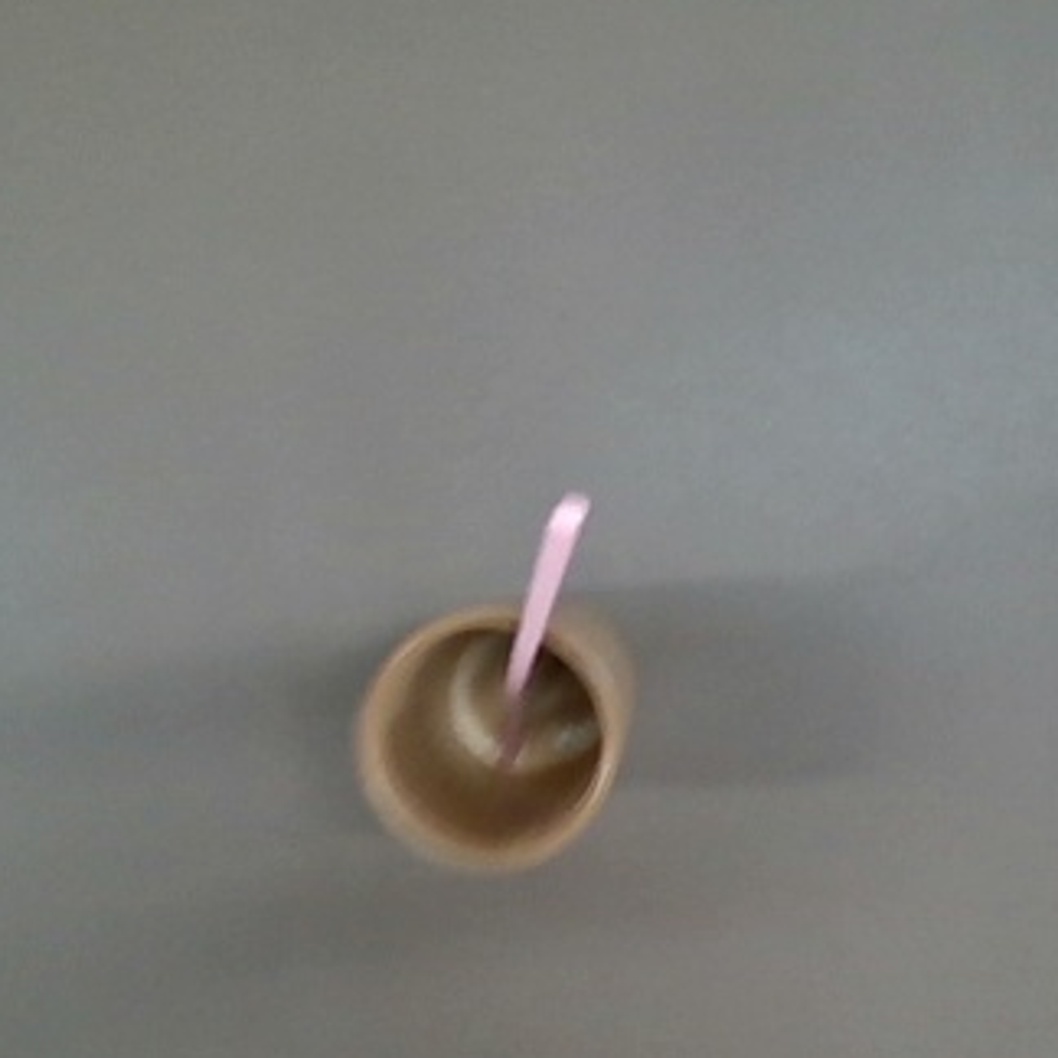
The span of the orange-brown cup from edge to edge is 8.4 cm.
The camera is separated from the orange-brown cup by 44.9 cm.
